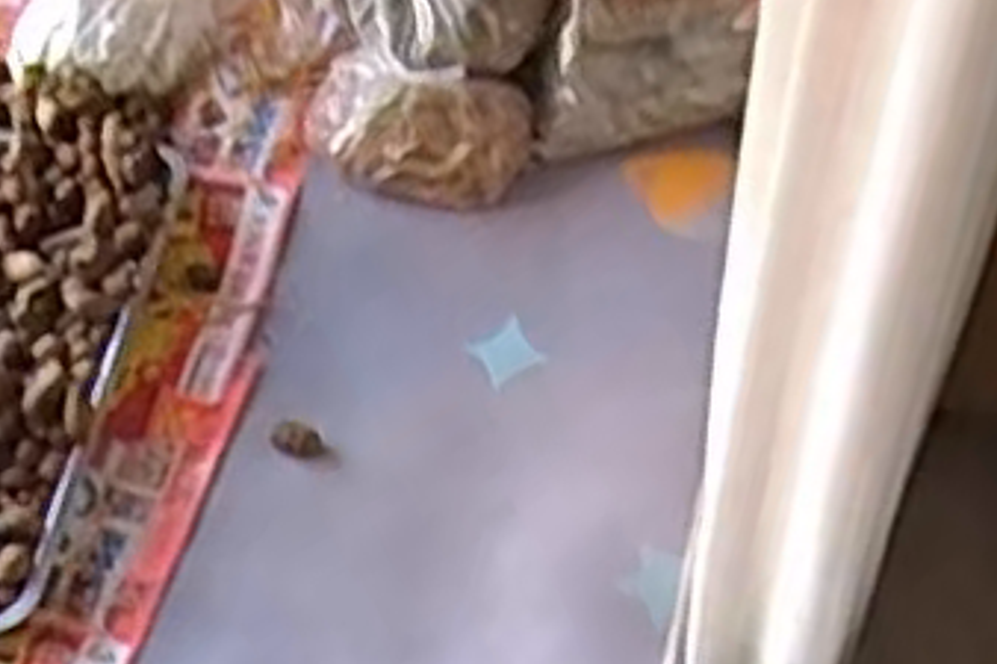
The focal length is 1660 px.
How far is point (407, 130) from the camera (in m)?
1.42
